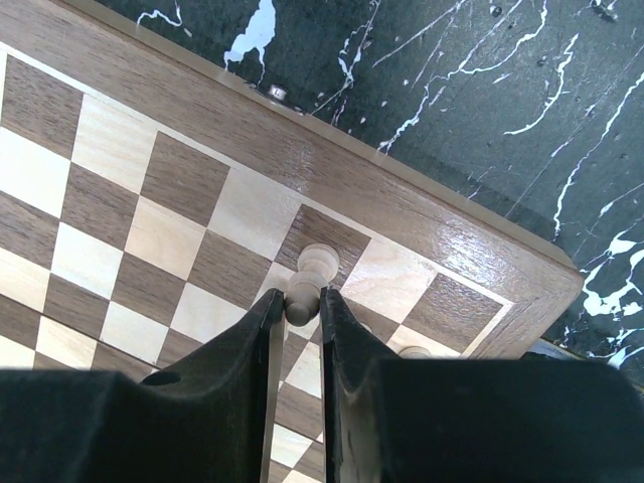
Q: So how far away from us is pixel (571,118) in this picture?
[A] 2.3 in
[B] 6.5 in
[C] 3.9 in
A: B
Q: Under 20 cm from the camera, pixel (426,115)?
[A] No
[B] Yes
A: B
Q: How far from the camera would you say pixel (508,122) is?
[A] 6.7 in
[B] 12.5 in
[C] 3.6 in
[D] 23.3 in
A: A
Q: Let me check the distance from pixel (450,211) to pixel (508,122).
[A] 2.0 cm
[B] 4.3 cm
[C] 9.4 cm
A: B
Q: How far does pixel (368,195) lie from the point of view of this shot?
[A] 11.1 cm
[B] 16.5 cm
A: B
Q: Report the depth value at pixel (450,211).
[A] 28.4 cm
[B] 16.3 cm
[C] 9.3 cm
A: B
